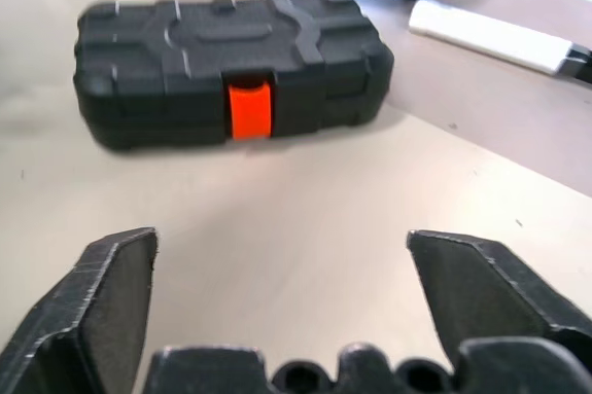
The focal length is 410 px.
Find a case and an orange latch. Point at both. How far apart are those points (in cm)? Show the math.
Case: pixel (172, 72), depth ≈ 25.9 cm
Orange latch: pixel (249, 102), depth ≈ 26.5 cm
Offset across the image ≈ 5.3 cm
Depth offset = 26.5 - 25.9 = 0.6 cm
Distance = sqrt(offset across the image^2 + depth offset^2) = sqrt(5.3^2 + 0.6^2) = 5.3 cm
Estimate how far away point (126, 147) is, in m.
0.286
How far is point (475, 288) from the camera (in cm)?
7.5
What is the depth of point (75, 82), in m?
0.265
